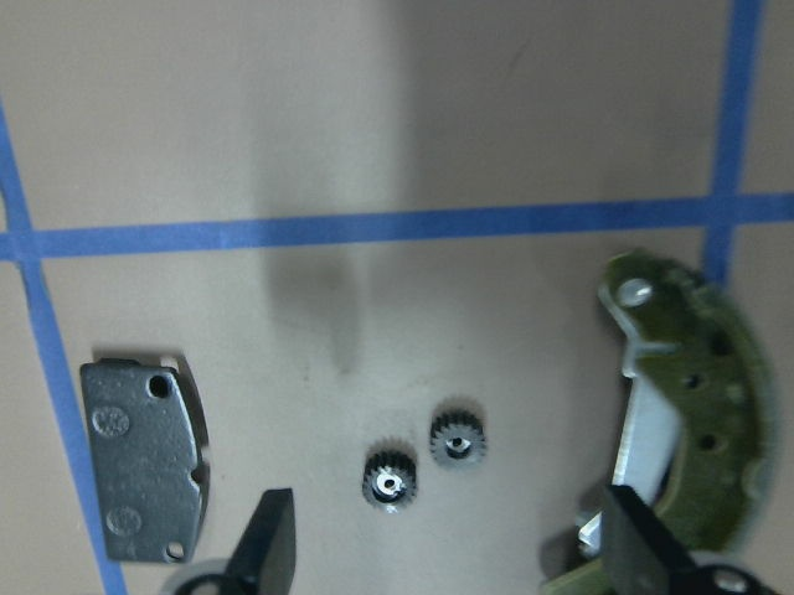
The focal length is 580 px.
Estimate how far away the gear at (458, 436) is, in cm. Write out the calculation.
Real size ≈ 2.2 cm
Edges: (458, 410), (458, 467)
Size in the image = 467 - 410 = 57 px
Distance = focal length * real size / size in the image = 580 * 2.2 / 57 = 22.4 cm
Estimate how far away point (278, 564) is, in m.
0.129
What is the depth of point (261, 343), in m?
0.215
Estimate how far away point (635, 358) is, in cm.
19.9
